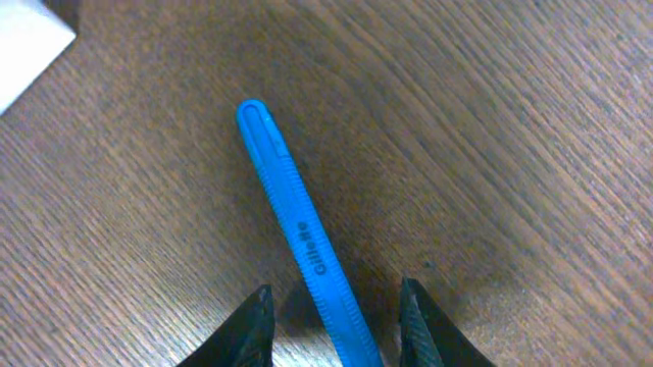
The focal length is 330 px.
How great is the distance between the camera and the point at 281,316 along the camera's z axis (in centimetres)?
10.2

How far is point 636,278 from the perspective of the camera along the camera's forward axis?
105 mm

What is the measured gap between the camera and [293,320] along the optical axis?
102 mm

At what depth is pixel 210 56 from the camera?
104 millimetres

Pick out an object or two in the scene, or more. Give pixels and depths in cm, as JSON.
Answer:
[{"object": "blue razor handle", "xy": [297, 218], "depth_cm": 9.1}, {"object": "table", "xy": [510, 153], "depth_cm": 10.5}]

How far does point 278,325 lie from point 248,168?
0.049 metres

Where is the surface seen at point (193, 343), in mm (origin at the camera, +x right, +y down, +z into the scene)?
(-40, 49, 101)

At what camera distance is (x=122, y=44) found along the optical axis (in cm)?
10.3

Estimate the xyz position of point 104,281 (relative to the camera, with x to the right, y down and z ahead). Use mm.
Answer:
(-67, 30, 101)

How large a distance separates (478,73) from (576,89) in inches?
1.29

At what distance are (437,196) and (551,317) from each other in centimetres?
5.3

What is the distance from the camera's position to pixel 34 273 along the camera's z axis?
100mm

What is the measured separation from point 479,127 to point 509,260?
0.043 meters

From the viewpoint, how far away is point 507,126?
10.5 cm

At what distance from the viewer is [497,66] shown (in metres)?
0.106
